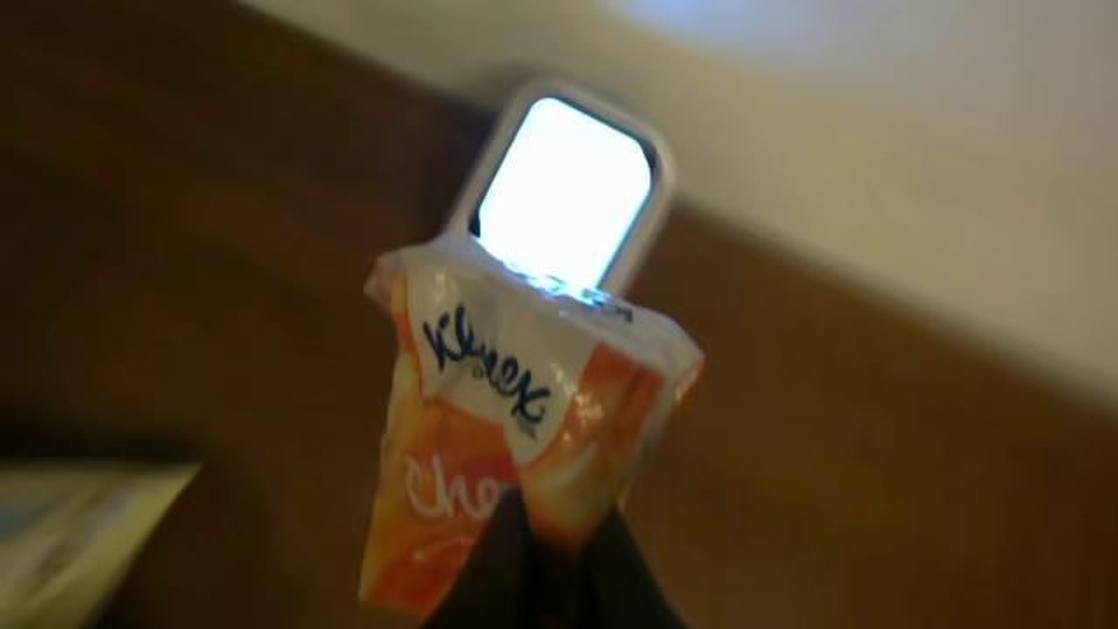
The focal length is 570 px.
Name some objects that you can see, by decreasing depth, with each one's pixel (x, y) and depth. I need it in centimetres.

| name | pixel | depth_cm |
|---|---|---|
| white smartphone | [568, 186] | 28.4 |
| yellow plastic packet | [72, 532] | 24.5 |

